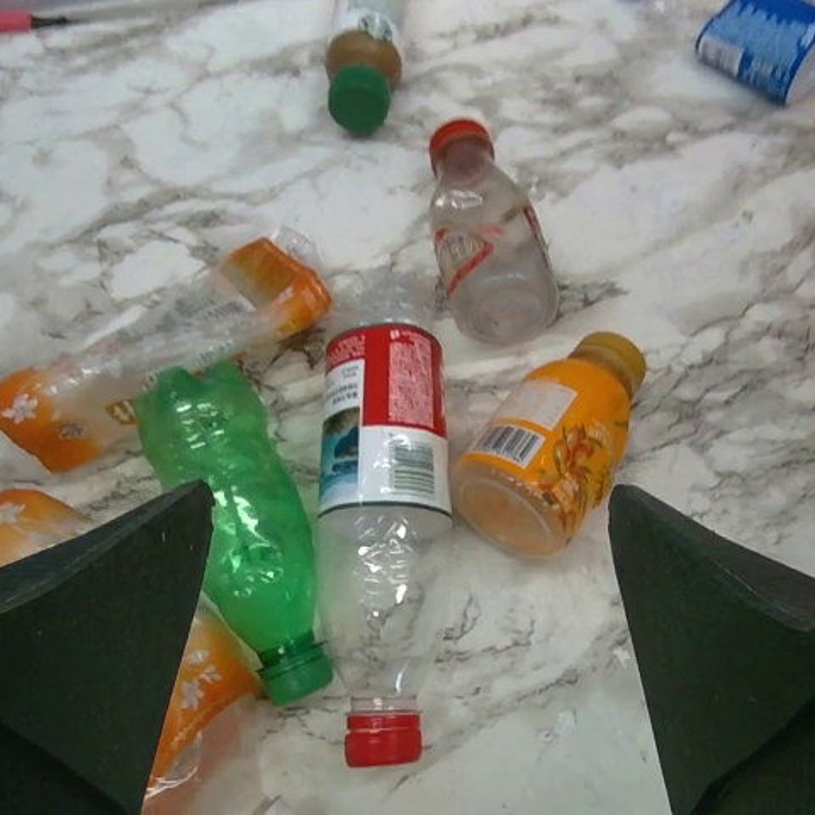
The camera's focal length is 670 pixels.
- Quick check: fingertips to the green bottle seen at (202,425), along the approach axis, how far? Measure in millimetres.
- 112 millimetres
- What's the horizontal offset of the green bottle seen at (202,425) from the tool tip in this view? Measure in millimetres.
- 102 millimetres left
